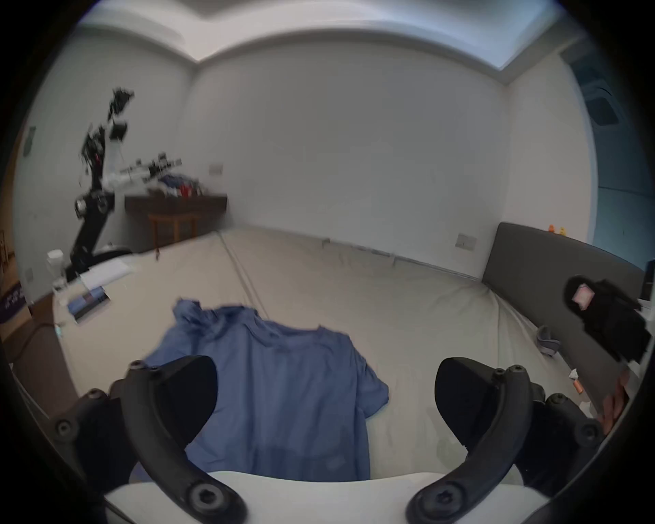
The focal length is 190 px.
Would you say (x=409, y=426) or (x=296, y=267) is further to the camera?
(x=296, y=267)

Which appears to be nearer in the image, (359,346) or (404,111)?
(359,346)

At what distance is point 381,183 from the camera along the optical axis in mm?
1260

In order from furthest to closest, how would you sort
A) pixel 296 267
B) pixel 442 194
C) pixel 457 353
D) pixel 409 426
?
pixel 442 194
pixel 296 267
pixel 457 353
pixel 409 426

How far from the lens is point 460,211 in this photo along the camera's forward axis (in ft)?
3.892

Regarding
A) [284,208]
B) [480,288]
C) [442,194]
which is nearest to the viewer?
[480,288]

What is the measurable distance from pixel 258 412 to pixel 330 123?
62.83 inches

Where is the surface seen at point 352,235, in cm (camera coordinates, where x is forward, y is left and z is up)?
(140.5, -18.4, 20.3)

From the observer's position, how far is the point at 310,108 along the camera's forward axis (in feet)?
3.876

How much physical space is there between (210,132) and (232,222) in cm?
94.2

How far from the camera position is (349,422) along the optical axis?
0.763 ft

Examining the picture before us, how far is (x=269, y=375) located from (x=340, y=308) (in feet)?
1.085

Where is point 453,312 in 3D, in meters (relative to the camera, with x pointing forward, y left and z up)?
(0.680, -0.522, -0.205)

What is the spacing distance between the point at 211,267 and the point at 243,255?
0.682 ft

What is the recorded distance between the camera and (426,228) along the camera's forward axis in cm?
128.1

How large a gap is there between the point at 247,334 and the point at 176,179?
156.0 centimetres

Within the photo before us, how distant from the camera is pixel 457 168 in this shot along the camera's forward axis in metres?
1.100

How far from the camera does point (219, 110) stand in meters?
1.279

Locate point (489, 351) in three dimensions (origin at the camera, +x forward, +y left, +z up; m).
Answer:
(0.444, -0.524, -0.289)

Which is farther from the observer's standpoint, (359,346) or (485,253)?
(485,253)

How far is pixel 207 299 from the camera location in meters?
0.482

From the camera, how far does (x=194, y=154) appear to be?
1446mm

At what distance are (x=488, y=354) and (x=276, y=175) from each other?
5.375 ft
